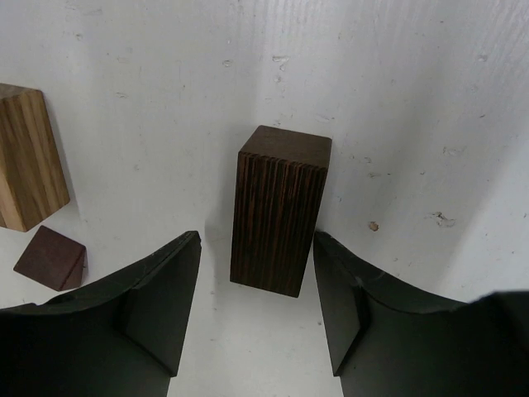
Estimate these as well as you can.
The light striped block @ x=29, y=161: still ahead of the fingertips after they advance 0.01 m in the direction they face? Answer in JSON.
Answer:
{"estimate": true}
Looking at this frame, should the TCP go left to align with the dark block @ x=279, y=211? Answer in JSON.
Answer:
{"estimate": false}
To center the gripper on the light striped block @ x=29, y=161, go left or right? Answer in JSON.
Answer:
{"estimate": "left"}
